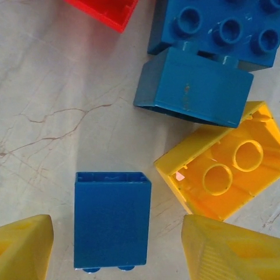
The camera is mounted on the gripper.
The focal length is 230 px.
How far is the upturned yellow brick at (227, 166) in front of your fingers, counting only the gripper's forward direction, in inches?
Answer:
The gripper's remaining advance to be level with the upturned yellow brick at (227, 166) is 0.5 in.
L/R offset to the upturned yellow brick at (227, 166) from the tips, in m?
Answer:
Seen from the wrist camera, the upturned yellow brick at (227, 166) is offset from the fingertips by 0.046 m to the right.
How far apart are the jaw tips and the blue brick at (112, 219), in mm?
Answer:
Distance from the claw tips to the blue brick at (112, 219) is estimated at 4 mm.
